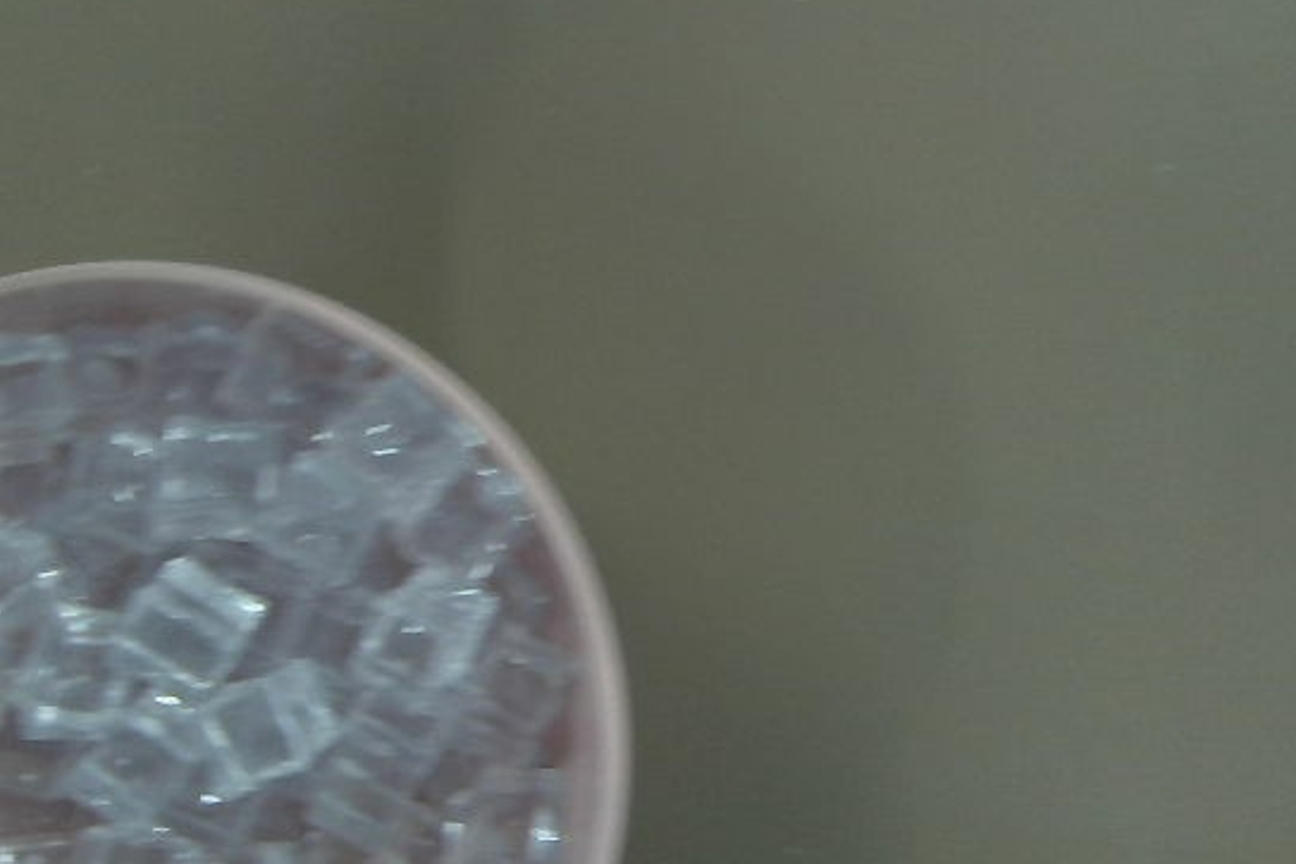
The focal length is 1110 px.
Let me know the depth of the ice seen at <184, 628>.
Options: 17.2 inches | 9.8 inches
9.8 inches
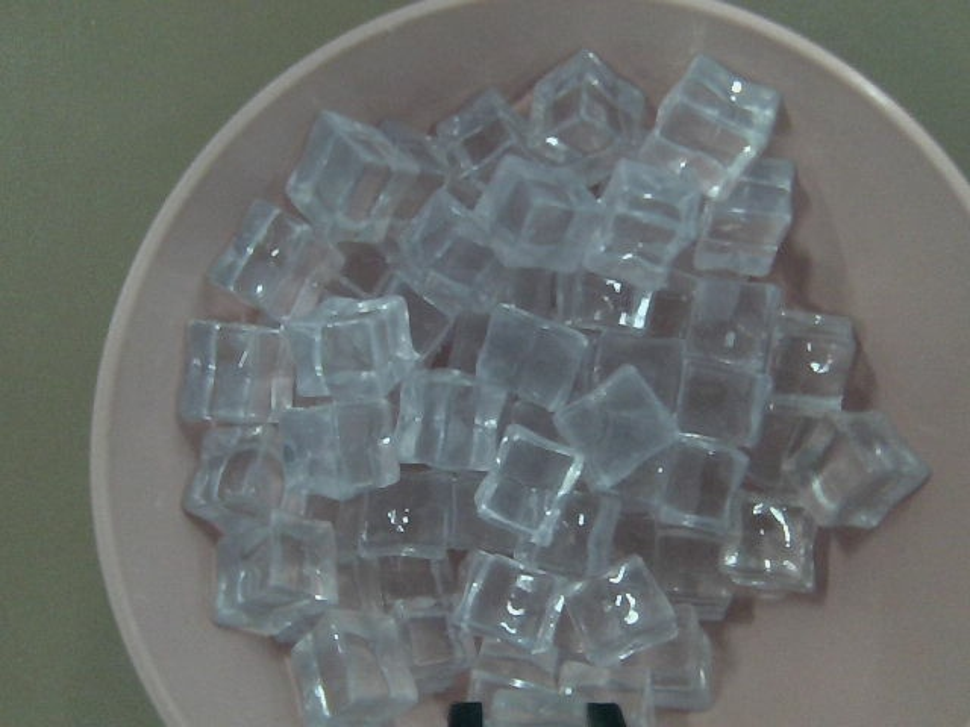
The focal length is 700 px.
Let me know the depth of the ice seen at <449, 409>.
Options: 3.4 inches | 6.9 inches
6.9 inches
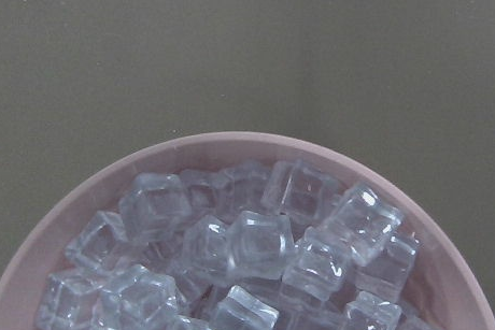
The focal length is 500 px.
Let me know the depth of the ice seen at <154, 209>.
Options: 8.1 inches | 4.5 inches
8.1 inches
